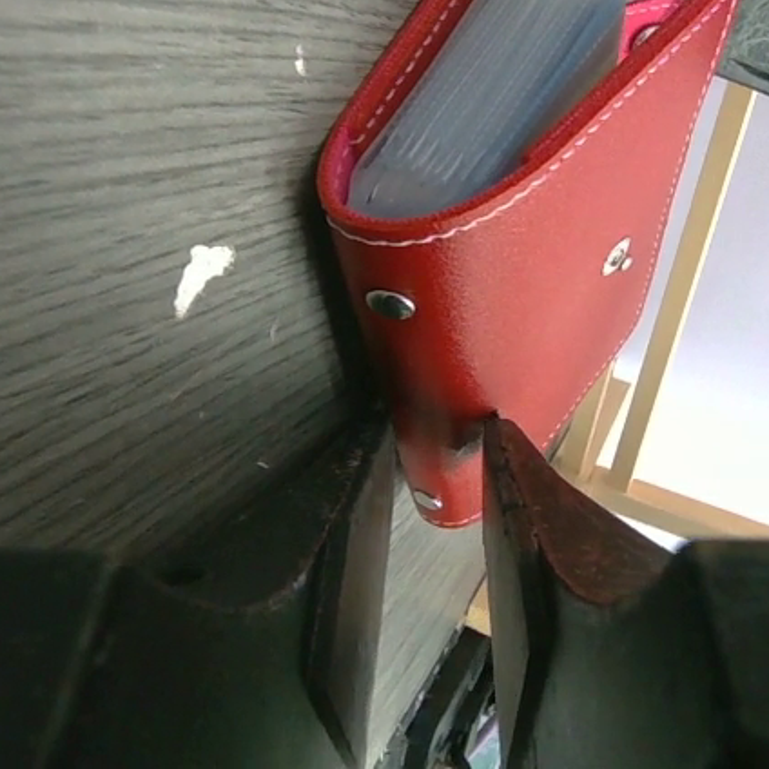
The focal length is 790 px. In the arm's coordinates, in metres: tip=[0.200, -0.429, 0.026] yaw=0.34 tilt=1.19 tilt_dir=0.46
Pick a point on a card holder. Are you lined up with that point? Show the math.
Card holder: pixel (499, 283)
Spot straight below the gripper: (431, 432)
Gap right in the picture ~ -0.003 m
Gap up in the picture ~ 0.042 m
Picture right, in the arm's axes = (cos(yaw), sin(yaw)) = (cos(0.34), sin(0.34)) = (0.943, 0.333)
Picture up, in the arm's axes = (-sin(yaw), cos(yaw)) = (-0.333, 0.943)
Move = gap right * picture right + gap up * picture up = -0.003 * (0.943, 0.333) + 0.042 * (-0.333, 0.943) = (-0.017, 0.039) m
New position = tip + move = (0.200, -0.429) + (-0.017, 0.039) = (0.183, -0.390) m
Distance to move = sqrt((-0.017)**2 + 0.039**2) = 0.043 m
Lined up (within 0.02 m)? 0.043 >= 0.02, so no
